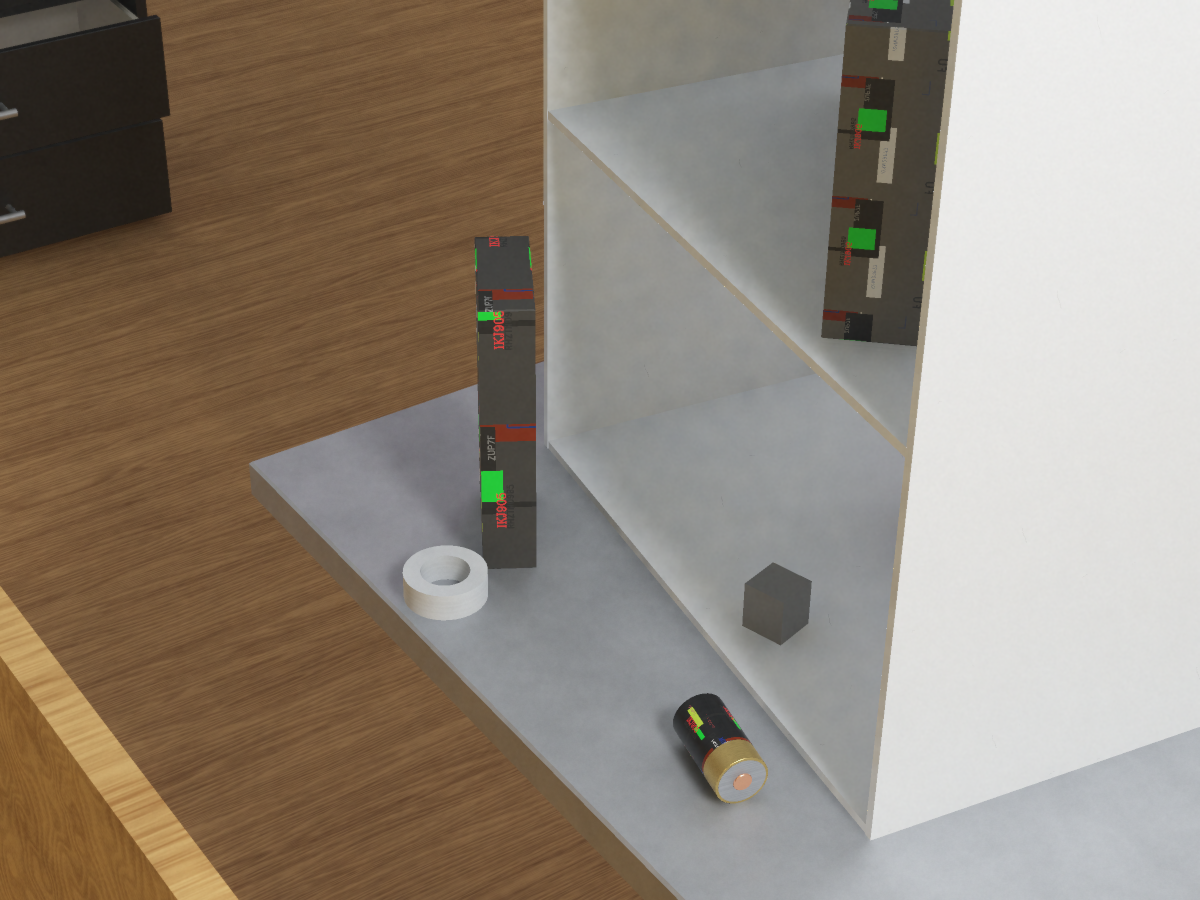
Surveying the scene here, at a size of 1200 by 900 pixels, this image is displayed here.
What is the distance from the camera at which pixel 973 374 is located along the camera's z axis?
1.084m

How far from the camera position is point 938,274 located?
1.039 meters

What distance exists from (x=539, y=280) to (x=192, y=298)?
462mm

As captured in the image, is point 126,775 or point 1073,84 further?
point 1073,84

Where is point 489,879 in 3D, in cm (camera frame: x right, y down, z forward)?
(-10.2, 39.7, 204.6)

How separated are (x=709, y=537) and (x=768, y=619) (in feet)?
0.368

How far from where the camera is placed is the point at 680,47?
56.63 inches

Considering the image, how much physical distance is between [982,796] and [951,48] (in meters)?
0.475

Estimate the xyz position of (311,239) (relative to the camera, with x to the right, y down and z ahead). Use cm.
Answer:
(-40.1, -29.2, 307.1)

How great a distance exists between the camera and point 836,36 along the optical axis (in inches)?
58.62

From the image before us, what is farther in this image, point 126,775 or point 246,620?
point 246,620

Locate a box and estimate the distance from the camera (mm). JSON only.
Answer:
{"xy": [885, 168], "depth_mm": 1125}

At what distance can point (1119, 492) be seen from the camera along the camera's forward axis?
3.866 feet

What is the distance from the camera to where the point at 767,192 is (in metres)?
1.327

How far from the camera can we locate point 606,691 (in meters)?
1.343

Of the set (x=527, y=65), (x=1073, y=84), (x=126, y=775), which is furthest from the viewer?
(x=527, y=65)

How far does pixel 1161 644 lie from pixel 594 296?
0.462 metres

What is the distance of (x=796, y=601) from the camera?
1366 millimetres
